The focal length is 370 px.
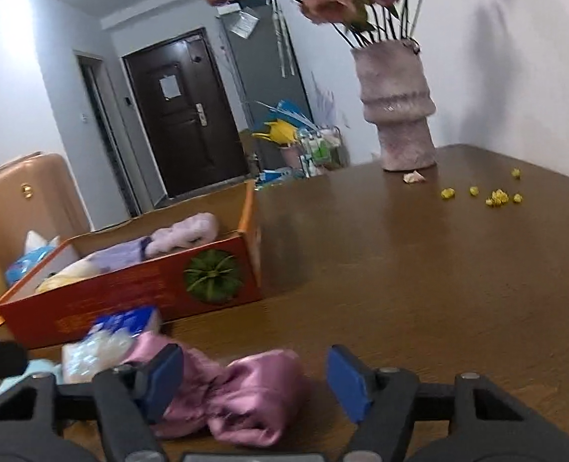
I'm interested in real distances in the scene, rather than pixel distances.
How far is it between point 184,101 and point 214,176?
3.671 feet

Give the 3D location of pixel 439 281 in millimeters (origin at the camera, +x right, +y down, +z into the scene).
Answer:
(140, 43, 312)

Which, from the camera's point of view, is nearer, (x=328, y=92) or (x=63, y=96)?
(x=328, y=92)

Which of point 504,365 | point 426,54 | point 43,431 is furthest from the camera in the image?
point 426,54

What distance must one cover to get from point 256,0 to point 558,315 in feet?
10.888

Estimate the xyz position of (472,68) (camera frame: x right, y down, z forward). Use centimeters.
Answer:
(39.6, -34.6, 65.5)

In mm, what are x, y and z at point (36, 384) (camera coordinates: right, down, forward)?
(-60, 36, 70)

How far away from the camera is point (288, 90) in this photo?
3045mm

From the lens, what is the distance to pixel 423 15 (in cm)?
75.5

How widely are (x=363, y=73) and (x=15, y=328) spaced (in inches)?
26.59

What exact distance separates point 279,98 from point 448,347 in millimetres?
3088

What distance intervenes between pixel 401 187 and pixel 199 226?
1.055 ft

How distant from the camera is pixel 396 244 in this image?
0.399m

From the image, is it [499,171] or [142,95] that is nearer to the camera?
[499,171]

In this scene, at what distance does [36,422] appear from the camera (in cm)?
5.4

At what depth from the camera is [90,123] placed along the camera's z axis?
3.167 metres

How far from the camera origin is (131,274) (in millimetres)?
339

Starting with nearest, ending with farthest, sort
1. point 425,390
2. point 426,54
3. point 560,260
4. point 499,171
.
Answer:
point 425,390
point 560,260
point 499,171
point 426,54

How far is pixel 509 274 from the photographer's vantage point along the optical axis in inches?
11.35

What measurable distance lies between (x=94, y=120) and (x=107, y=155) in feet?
1.330

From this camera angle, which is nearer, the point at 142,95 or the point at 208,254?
the point at 208,254

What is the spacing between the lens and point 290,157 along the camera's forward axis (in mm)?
2831

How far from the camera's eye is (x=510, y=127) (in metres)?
0.597
